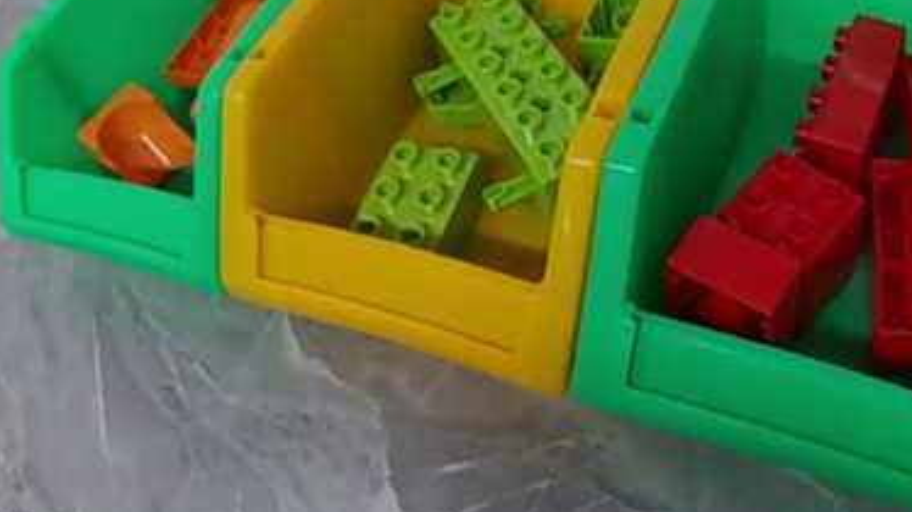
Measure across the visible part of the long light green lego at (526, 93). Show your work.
Real size ~ 3.2 cm
Edges: (485, 109), (576, 74)
Size in the image = sqrt((576 - 485)**2 + (109 - 74)**2) = 97 px
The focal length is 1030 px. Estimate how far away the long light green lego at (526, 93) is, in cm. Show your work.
Distance = focal length * real size / size in the image = 1030 * 3.2 / 97 = 34.0 cm
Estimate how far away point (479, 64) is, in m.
0.333
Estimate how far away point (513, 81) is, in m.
0.325
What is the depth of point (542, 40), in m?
0.332
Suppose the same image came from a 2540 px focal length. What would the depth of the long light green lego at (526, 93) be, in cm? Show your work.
Distance = focal length * real size / size in the image = 2540 * 3.2 / 97 = 83.8 cm
